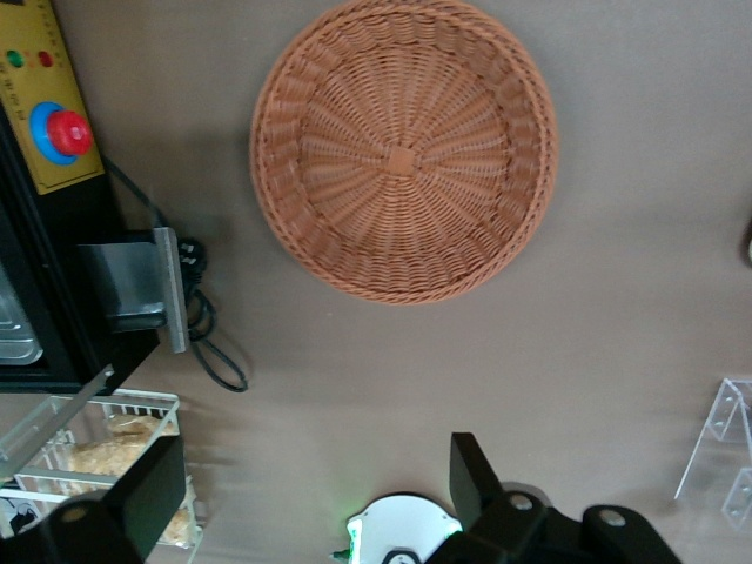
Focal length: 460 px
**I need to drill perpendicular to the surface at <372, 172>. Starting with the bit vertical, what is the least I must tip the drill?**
roughly 1 degree

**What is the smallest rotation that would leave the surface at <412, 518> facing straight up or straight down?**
roughly 7 degrees

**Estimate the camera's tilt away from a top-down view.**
roughly 26 degrees

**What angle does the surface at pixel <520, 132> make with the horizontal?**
roughly 57 degrees

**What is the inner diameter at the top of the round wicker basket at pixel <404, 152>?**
roughly 27.5 cm

